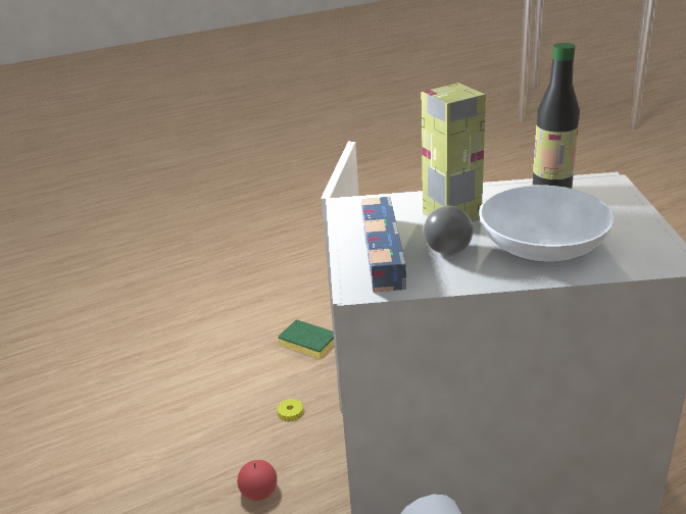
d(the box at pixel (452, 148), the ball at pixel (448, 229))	5 inches.
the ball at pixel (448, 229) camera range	39 inches.
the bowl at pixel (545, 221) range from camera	42 inches.
